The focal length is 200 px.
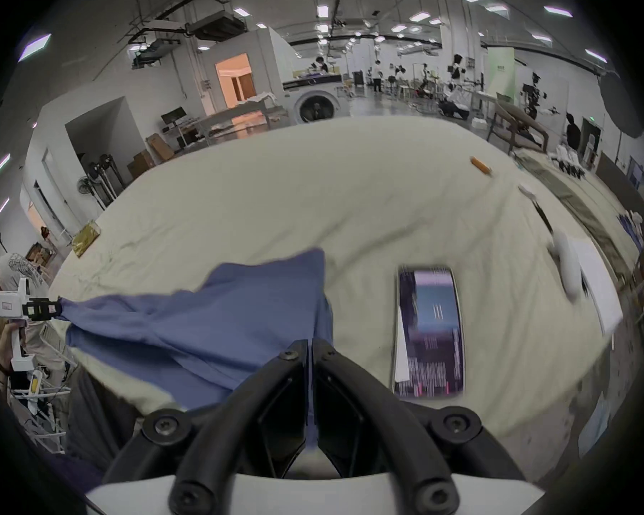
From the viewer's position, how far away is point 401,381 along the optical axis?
0.15 m

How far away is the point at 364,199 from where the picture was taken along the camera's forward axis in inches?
13.76

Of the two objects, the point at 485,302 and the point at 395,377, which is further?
the point at 485,302

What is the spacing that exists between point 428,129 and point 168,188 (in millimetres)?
1054

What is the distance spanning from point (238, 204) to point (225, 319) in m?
0.28

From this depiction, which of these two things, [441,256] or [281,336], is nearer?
[281,336]

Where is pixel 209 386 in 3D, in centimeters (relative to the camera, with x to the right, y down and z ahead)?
(-9.5, 11.1, 13.4)

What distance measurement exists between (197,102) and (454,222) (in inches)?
285.46

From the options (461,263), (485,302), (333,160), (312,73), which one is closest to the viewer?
(485,302)

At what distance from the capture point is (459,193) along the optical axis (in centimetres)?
33.0

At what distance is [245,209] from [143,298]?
0.26 metres

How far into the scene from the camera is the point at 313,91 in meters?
1.53

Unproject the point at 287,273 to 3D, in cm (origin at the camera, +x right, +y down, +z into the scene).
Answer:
(-4.3, 1.9, 24.9)

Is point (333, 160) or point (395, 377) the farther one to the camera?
point (333, 160)

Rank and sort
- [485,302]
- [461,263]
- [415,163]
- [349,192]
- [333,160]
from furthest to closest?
[333,160] → [415,163] → [349,192] → [461,263] → [485,302]

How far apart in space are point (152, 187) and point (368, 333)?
40.63 inches

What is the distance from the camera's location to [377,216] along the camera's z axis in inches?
12.32

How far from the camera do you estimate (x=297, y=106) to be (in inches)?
64.77

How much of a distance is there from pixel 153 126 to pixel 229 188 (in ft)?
20.13

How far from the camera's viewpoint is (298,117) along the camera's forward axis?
1739 mm

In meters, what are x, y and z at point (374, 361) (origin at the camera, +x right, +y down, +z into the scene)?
(0.051, 0.100, 0.178)

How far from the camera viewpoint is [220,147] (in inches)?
33.32

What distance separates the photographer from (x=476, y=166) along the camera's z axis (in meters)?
0.41
